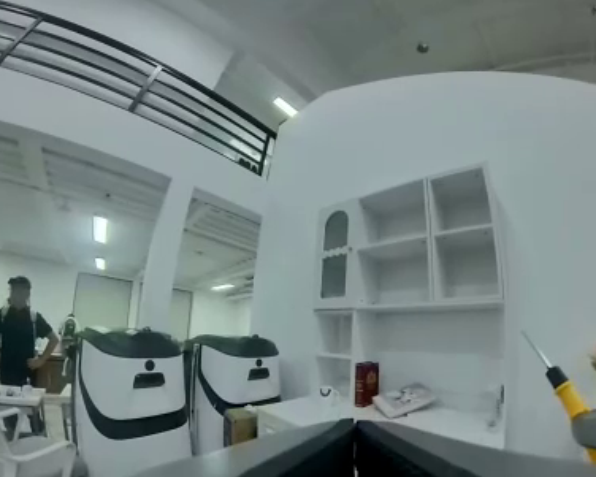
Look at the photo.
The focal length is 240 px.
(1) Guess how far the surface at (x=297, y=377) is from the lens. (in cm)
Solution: 168 cm
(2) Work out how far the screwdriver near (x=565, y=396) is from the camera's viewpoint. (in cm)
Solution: 9 cm
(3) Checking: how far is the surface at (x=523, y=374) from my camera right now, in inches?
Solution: 25 in
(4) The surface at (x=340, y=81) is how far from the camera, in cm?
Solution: 408 cm
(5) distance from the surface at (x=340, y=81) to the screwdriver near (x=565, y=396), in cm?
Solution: 497 cm
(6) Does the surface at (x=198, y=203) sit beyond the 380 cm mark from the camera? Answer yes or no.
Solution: no
